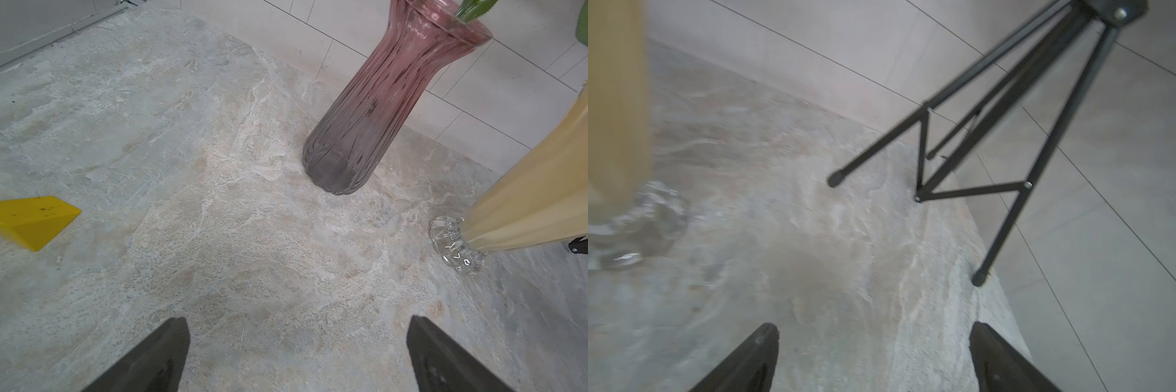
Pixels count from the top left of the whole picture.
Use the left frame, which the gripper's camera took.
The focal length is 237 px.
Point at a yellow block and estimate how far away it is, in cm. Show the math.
Pixel: (23, 220)
Opposite edges: (23, 198), (29, 249)
Span in pixels = sqrt((29 - 23)^2 + (249 - 198)^2) = 51 px
Actual span: about 3.8 cm
Distance = focal length * actual span / span in pixels = 237 * 3.8 / 51 = 17.7 cm
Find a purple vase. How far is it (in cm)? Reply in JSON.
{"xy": [380, 107], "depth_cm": 25.7}
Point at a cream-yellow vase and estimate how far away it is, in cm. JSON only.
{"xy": [564, 188], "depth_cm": 23.0}
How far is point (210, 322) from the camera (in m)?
0.20
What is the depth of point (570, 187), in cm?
22.6
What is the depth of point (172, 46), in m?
0.39
